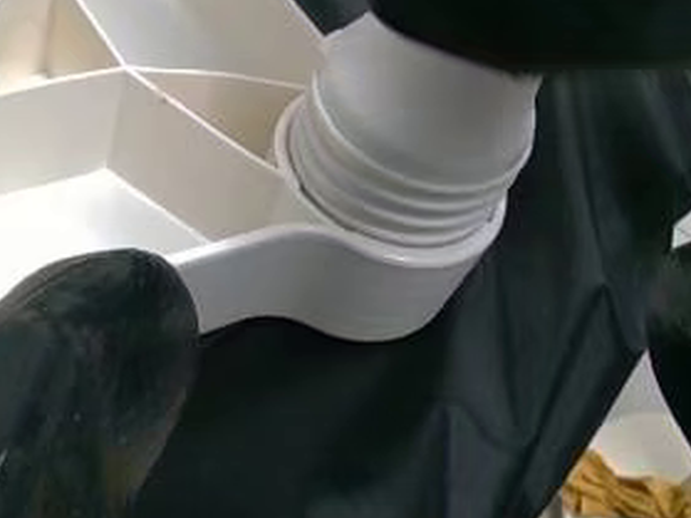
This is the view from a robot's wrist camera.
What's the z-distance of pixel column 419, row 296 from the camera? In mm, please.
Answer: 227 millimetres
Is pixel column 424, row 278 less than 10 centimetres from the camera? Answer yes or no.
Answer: No
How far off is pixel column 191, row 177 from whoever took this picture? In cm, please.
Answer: 22.0 centimetres
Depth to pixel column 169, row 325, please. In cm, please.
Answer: 9.2 centimetres
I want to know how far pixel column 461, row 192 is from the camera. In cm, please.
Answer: 20.8 centimetres
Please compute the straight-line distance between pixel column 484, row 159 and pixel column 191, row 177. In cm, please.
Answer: 6.4 centimetres
